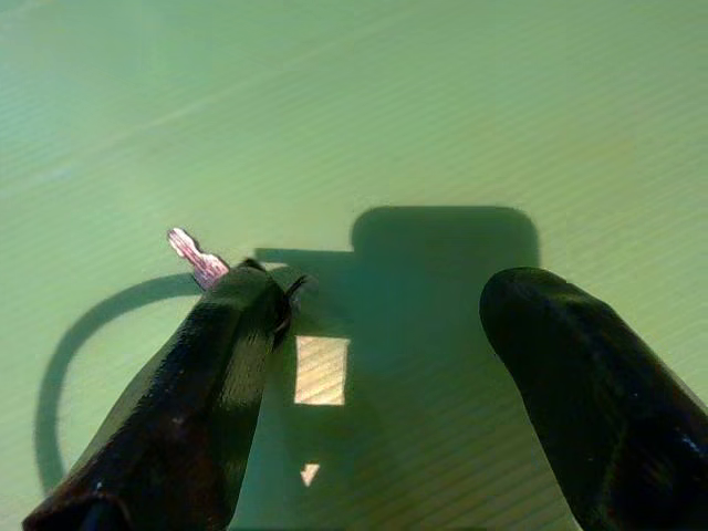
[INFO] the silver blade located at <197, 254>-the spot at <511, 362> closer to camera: The spot at <511, 362>
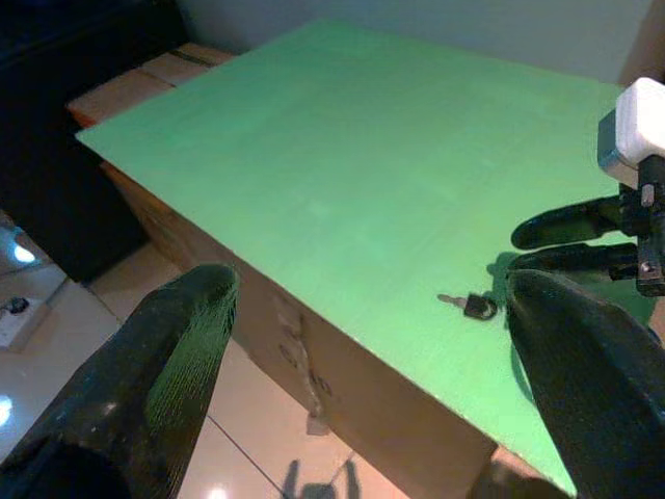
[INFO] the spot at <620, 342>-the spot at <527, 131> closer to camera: The spot at <620, 342>
